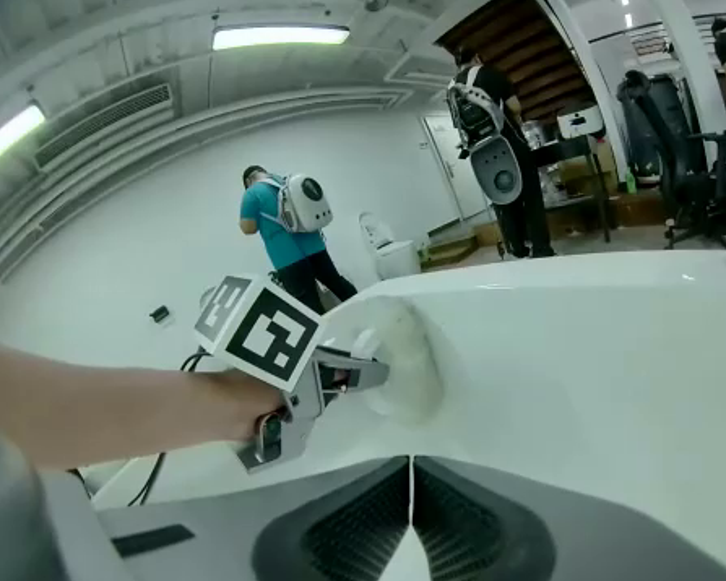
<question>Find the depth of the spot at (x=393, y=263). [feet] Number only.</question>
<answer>9.9</answer>
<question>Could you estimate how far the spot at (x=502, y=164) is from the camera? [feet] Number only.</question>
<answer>4.9</answer>
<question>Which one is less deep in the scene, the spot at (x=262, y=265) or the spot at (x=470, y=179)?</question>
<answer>spot at (x=262, y=265)</answer>
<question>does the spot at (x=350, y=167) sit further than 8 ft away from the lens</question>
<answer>Yes</answer>
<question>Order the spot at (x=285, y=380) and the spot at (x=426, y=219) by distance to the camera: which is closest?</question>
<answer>spot at (x=285, y=380)</answer>
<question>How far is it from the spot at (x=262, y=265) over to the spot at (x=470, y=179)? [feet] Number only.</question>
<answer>13.2</answer>
